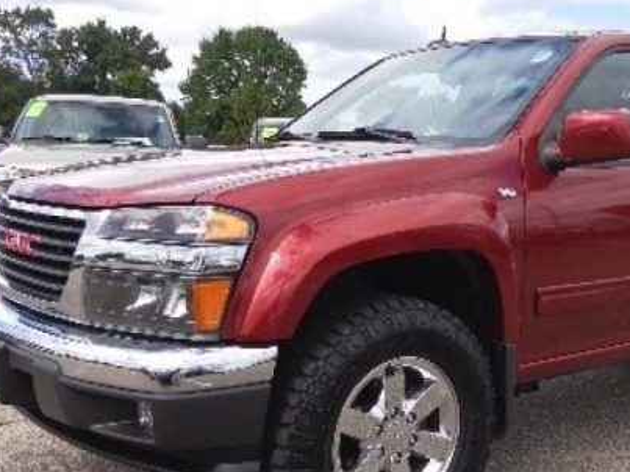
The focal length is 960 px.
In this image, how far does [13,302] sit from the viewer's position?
133 inches

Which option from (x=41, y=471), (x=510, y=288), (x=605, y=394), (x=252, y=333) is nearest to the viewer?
(x=252, y=333)

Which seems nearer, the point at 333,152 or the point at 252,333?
the point at 252,333

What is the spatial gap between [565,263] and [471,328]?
43cm

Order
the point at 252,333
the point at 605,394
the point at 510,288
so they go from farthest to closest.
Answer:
1. the point at 605,394
2. the point at 510,288
3. the point at 252,333

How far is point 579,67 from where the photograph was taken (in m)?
3.61

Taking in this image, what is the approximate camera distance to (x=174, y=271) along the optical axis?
2.76 meters

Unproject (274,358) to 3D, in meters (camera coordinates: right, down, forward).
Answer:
(-0.11, 0.35, 2.77)

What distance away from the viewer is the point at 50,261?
123 inches

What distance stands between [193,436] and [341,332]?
0.54 meters

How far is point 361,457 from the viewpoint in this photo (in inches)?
118

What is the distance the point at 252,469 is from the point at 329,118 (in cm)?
192

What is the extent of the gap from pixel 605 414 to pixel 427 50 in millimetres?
2035

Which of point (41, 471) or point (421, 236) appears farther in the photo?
point (41, 471)

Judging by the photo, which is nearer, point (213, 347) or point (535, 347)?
point (213, 347)

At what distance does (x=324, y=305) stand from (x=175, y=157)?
90cm

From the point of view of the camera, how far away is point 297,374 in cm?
286

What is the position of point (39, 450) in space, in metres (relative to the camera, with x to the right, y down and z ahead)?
(-1.16, 0.91, 4.18)

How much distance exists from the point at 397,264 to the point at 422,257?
90mm

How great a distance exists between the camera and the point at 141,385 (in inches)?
107

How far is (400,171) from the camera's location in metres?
3.11

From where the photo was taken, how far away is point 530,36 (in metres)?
3.96

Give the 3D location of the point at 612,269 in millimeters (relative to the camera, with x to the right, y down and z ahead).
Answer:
(1142, 126, 3591)
